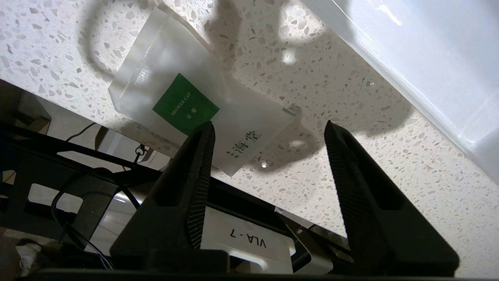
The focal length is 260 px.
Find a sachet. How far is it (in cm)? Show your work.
Position in the image: (186, 101)
Opposite edges: (128, 53), (271, 138)
Size in the image = sqrt((271 - 128)^2 + (138 - 53)^2) = 166 px
Actual size: about 9.3 cm
Distance from the camera = focal length * actual size / size in the image = 260 * 9.3 / 166 = 14.6 cm
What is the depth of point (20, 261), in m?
1.470
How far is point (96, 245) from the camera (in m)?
0.347
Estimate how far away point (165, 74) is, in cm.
13.5
